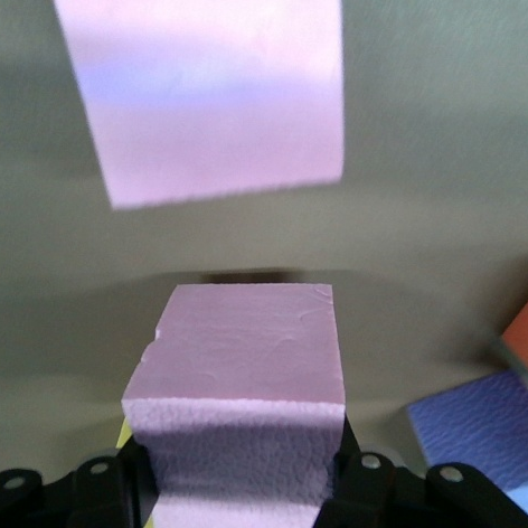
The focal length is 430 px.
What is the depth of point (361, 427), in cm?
23.4
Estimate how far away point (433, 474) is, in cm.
10.6
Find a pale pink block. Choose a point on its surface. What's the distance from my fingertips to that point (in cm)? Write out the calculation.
Where the fingertips would meet: at (248, 418), depth ≈ 16.4 cm
Pale pink block: at (210, 88), depth ≈ 9.7 cm
Forward = object depth − fingertip depth = 9.7 − 16.4 = -6.7 cm
Right of the fingertips ≈ -0.4 cm
Down from the fingertips ≈ -9.8 cm
Distance = √(forward² + right² + down²) = √((-6.7)² + (-0.4)² + (-9.8)²) = 11.9 cm
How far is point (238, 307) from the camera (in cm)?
15.9
